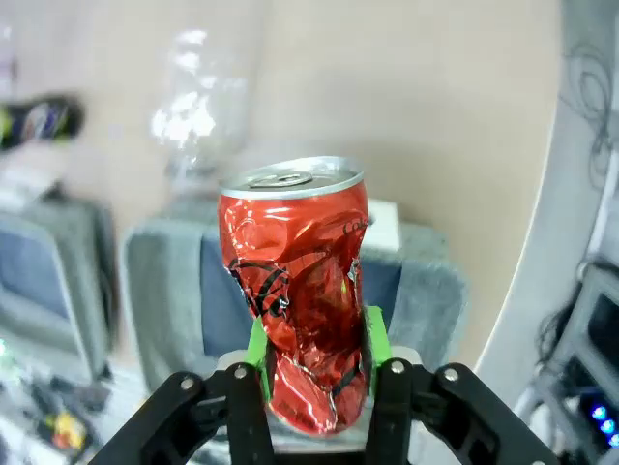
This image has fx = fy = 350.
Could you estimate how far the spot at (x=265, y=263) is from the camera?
0.109 m.

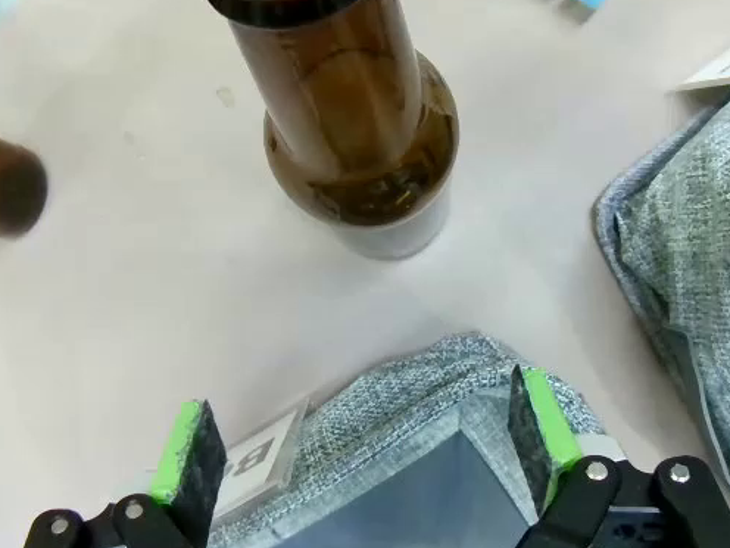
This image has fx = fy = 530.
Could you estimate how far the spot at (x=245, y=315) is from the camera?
0.252 m.

